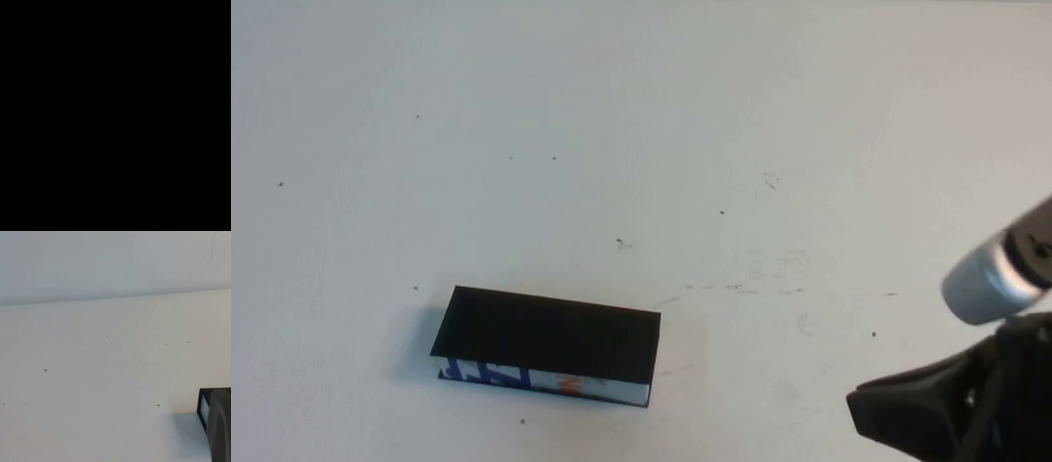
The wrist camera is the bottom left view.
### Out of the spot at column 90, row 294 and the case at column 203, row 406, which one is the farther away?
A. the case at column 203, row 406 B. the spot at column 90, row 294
B

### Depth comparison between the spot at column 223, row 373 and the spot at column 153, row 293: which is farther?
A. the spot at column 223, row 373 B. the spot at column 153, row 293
B

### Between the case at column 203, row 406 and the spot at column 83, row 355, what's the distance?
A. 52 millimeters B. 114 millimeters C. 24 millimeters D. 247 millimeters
D

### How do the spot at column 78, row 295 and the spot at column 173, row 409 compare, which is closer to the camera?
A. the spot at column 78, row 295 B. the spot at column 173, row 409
B

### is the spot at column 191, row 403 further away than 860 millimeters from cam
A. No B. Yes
A

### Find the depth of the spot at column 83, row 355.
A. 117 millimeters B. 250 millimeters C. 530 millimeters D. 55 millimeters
C

